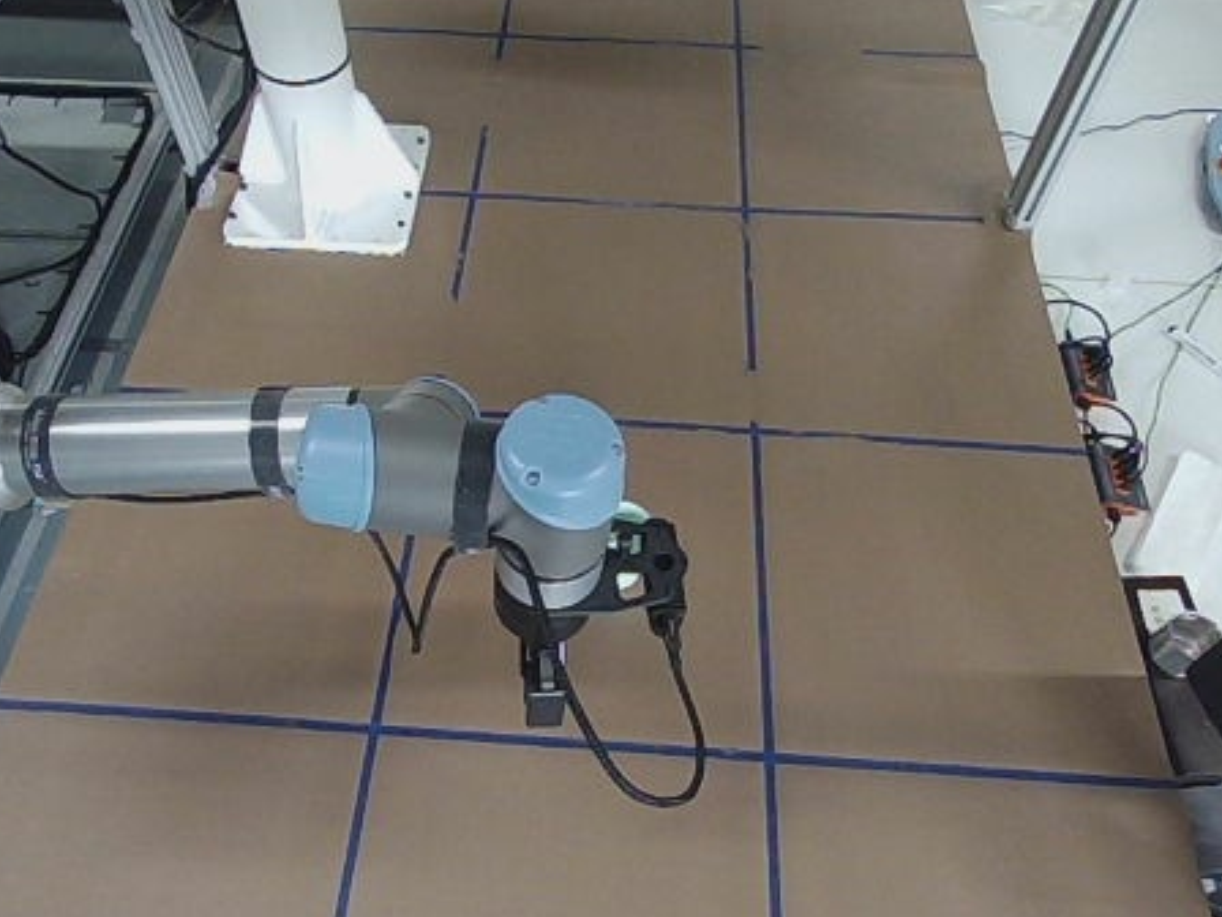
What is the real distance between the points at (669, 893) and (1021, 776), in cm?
37.0
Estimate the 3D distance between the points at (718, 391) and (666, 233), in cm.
29.5
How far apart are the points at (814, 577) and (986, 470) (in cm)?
26.8
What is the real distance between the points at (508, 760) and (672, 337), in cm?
59.0
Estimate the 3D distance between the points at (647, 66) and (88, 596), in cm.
118.0
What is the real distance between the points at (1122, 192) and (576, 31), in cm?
94.1
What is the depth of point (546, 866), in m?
0.949
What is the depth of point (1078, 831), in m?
0.967
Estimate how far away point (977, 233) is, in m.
1.439
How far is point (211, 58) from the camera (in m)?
1.340
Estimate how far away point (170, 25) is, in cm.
128.2
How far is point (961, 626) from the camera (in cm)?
109.0
